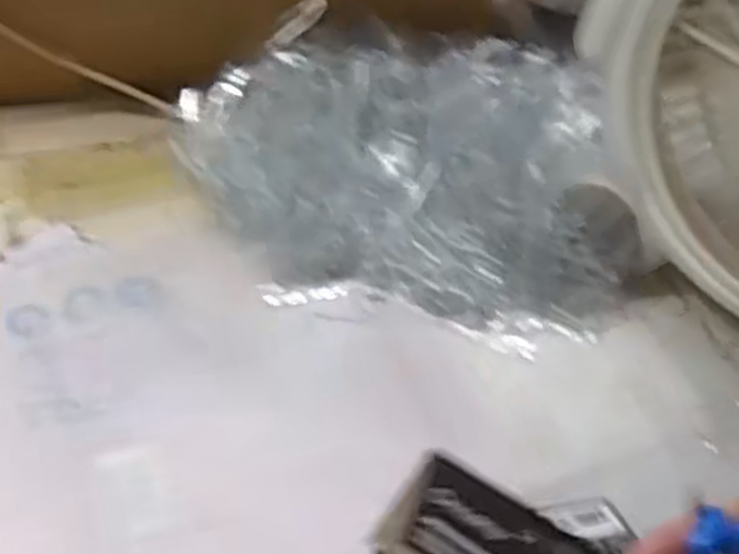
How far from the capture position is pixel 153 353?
17.39 inches

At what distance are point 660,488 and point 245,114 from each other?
11.06 inches

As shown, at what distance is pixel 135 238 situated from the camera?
0.487 meters

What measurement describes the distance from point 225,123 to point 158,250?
7.9 centimetres

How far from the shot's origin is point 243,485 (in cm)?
40.3

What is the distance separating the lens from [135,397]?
427mm

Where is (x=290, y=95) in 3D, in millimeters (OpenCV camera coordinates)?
(-42, -99, 514)

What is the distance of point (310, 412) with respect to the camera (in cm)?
42.6

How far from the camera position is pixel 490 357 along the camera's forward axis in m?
0.455

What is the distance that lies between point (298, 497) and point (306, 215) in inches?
5.94

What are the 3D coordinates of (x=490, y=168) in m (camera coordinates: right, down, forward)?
(0.063, -0.056, 0.486)

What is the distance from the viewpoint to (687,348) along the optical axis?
470 mm

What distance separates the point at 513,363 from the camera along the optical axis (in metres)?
0.456

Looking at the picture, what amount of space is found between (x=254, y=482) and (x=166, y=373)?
69mm

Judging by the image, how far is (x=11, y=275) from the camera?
464 millimetres

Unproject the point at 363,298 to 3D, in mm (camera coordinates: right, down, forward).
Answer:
(-3, 10, 470)

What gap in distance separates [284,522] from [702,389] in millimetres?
210

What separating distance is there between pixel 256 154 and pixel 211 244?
2.15 inches
